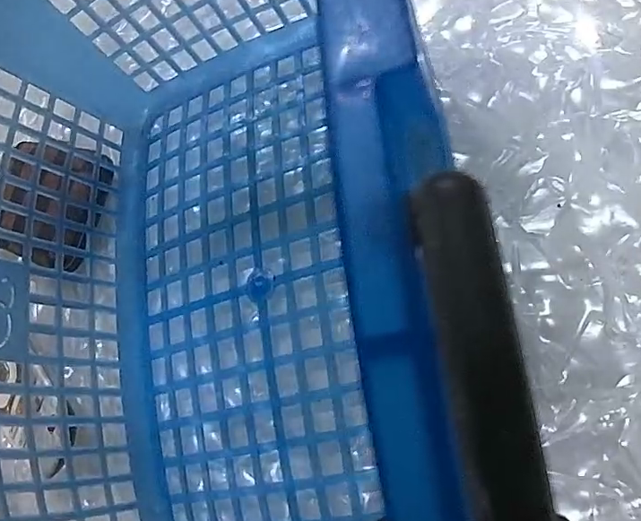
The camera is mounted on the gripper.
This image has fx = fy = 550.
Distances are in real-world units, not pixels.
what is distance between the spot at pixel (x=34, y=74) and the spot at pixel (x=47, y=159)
3.8 centimetres

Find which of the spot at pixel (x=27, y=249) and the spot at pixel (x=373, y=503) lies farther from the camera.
the spot at pixel (x=27, y=249)

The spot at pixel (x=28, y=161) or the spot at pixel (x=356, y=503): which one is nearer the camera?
the spot at pixel (x=356, y=503)

